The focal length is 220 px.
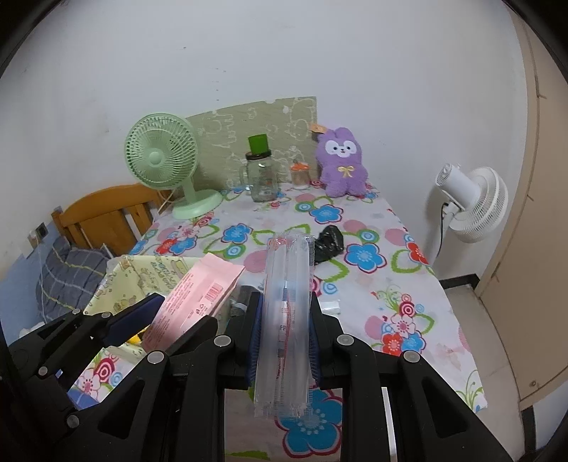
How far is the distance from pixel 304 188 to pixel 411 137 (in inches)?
16.61

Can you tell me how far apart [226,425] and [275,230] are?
0.388m

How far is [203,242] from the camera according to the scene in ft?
1.587

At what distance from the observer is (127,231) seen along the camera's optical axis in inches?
32.26

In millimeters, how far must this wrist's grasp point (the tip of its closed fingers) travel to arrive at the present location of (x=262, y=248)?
310

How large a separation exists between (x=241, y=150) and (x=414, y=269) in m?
0.596

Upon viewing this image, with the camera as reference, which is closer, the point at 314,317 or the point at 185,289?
the point at 314,317

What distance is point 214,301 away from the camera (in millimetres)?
131

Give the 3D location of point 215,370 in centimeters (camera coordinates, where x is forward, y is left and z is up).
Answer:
(6.1, 2.2, -4.2)

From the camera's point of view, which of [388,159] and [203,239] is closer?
[203,239]

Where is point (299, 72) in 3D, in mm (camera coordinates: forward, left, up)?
(494, -51, 500)

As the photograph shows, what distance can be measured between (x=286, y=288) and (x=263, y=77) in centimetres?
65.1

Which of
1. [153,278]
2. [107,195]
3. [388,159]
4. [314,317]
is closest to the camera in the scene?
[314,317]

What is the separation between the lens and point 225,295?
13.7 cm

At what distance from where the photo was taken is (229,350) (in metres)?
0.072

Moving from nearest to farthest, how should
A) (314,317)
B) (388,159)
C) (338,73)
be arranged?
1. (314,317)
2. (338,73)
3. (388,159)

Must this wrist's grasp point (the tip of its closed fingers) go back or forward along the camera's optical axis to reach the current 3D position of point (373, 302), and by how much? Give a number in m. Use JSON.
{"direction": "forward", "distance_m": 0.168}

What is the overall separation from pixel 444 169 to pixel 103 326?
83.2cm

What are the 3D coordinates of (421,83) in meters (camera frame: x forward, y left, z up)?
(0.457, -0.455, 0.521)

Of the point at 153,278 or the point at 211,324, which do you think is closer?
the point at 211,324

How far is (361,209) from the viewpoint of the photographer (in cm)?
51.3

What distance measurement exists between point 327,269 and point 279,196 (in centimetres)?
32.4

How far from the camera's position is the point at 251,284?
0.361 m

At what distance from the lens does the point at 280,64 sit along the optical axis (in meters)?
0.480

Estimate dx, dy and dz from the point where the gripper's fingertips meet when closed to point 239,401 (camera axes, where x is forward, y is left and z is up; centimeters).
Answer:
(7.7, 5.2, -14.9)

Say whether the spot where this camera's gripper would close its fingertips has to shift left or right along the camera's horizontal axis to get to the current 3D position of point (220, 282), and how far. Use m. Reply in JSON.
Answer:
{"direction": "left", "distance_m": 0.042}

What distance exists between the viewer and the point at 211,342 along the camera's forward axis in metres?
0.075
